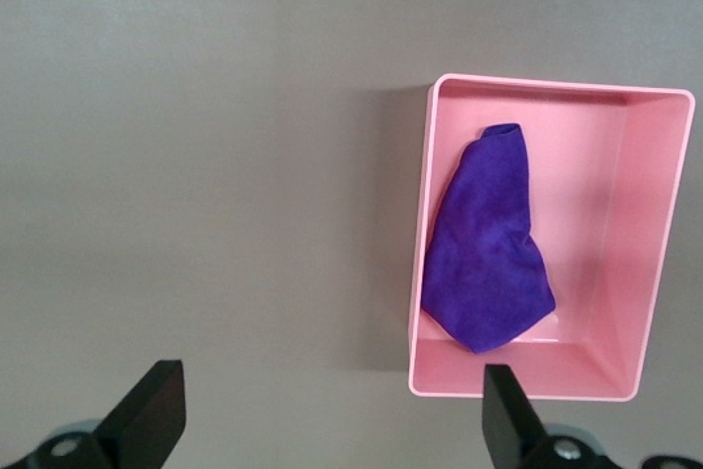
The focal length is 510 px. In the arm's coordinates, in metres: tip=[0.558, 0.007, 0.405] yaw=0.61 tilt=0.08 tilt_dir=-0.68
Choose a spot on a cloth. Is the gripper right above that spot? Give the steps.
Cloth: pixel (485, 260)
Spot straight below the gripper: (351, 173)
Offset right in the image ≈ 0.148 m
Offset up in the image ≈ -0.096 m
Image right, in the arm's axes = (cos(yaw), sin(yaw)) = (cos(0.61), sin(0.61)) = (0.820, 0.573)
Image up, in the arm's axes = (-sin(yaw), cos(yaw)) = (-0.573, 0.820)
Move = offset right × image right + offset up × image up = 0.148 × (0.820, 0.573) + (-0.096) × (-0.573, 0.820) = (0.176, 0.006) m
Target = tip + move = (0.558, 0.007) + (0.176, 0.006) = (0.734, 0.013) m
Distance to move = √(0.176² + 0.006²) = 0.176 m
Lined up (within 0.02 m)? 0.176 ≥ 0.02, so no
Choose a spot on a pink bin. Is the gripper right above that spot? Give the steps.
Pink bin: pixel (652, 239)
Spot straight below the gripper: (351, 173)
Offset right in the image ≈ 0.301 m
Offset up in the image ≈ -0.058 m
Image right, in the arm's axes = (cos(yaw), sin(yaw)) = (cos(0.61), sin(0.61)) = (0.820, 0.573)
Image up, in the arm's axes = (-sin(yaw), cos(yaw)) = (-0.573, 0.820)
Move = offset right × image right + offset up × image up = 0.301 × (0.820, 0.573) + (-0.058) × (-0.573, 0.820) = (0.280, 0.125) m
Target = tip + move = (0.558, 0.007) + (0.280, 0.125) = (0.838, 0.132) m
Distance to move = √(0.280² + 0.125²) = 0.307 m
Lined up (within 0.02 m)? 0.307 ≥ 0.02, so no
